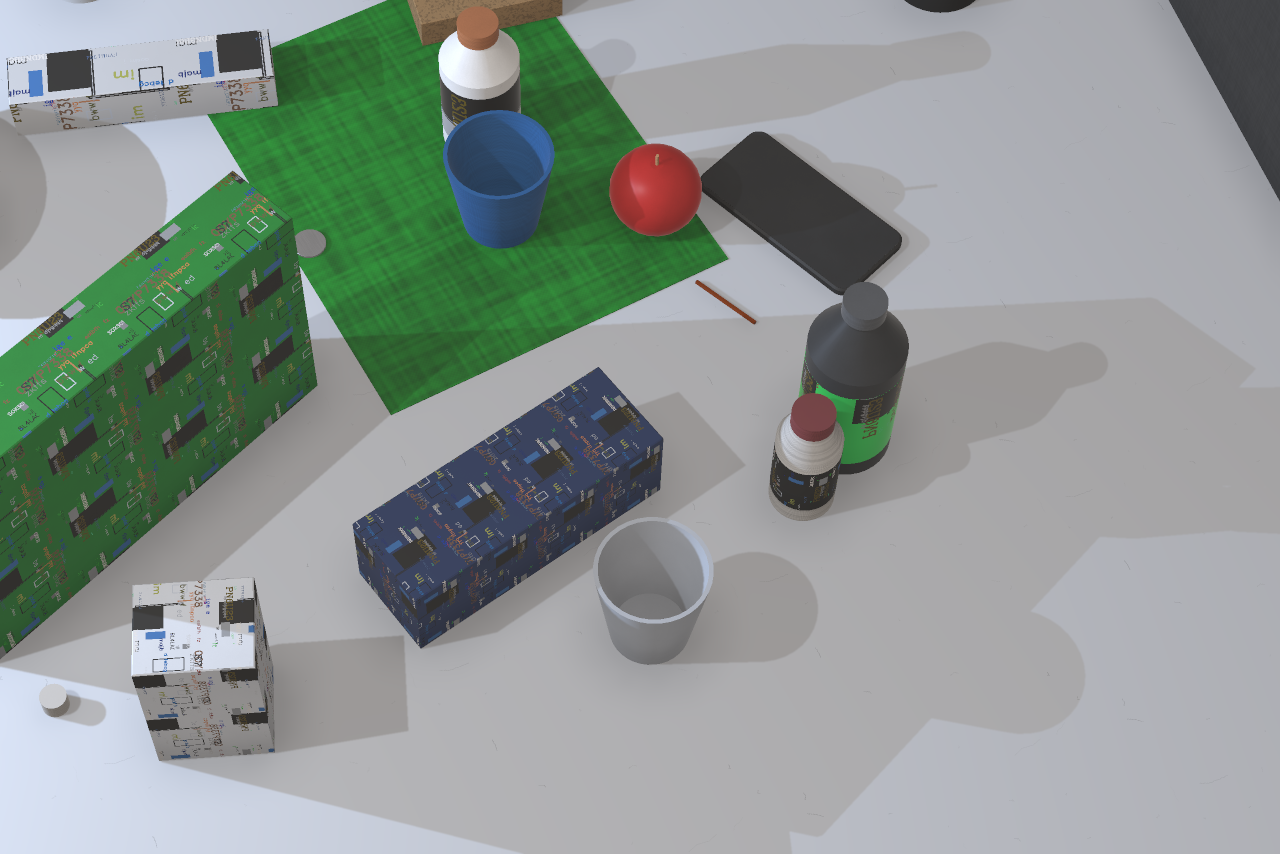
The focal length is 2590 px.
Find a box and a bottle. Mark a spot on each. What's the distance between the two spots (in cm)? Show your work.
Box: pixel (508, 506), depth ≈ 171.1 cm
Bottle: pixel (478, 69), depth ≈ 186.3 cm
Offset across the image ≈ 31.1 cm
Depth offset = 186.3 − 171.1 = 15.2 cm
Total distance = √(offset across the image² + depth offset²) = √(31.1² + 15.2²) = 34.6 cm
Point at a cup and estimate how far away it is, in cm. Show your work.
Location: (499, 170)
Opposite edges: (484, 112), (526, 239)
Span in pixels = √((526 − 484)² + (239 − 112)²) = 134 px
True span ≈ 9.7 cm
Depth = focal length × true span ÷ span in pixels = 2590 × 9.7 ÷ 134 = 187.5 cm
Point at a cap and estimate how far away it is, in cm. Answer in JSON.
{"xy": [54, 700], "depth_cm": 169.3}
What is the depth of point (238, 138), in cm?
195.0
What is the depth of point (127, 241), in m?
1.900
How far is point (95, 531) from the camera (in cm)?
171.6
